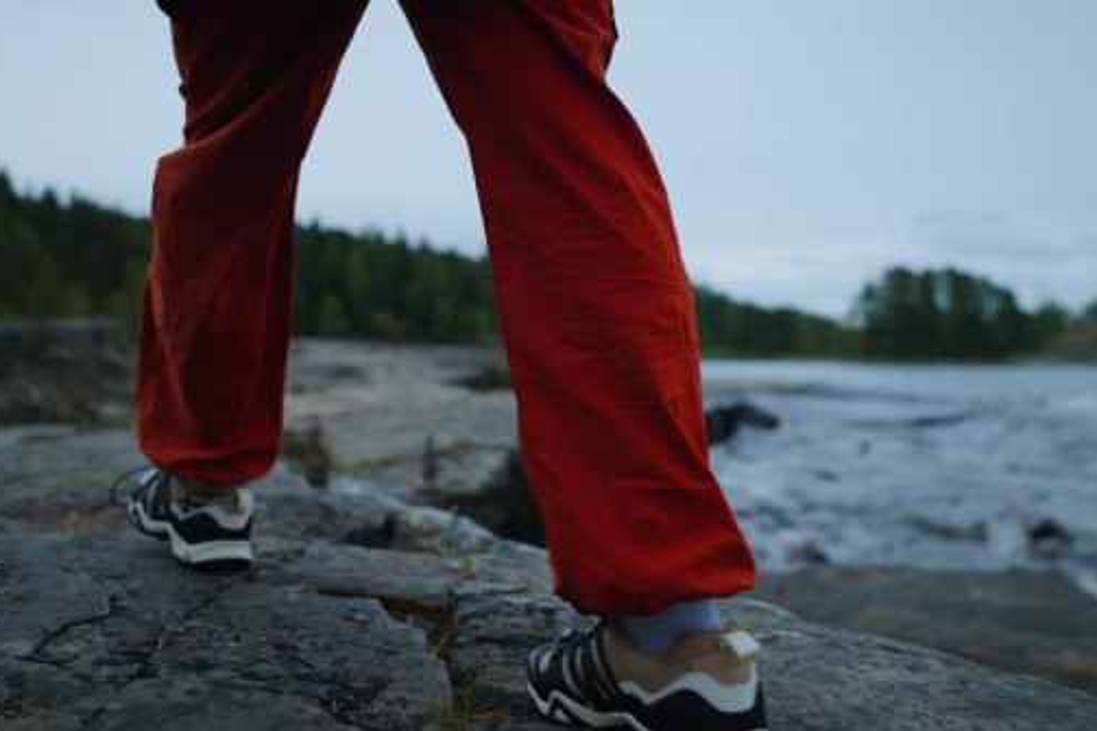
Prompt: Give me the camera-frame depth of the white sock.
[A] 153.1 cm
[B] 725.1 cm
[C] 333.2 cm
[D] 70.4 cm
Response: D

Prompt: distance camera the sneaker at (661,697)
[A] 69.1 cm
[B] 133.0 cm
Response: A

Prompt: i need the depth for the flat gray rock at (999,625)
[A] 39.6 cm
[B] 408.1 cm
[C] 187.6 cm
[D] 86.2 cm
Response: C

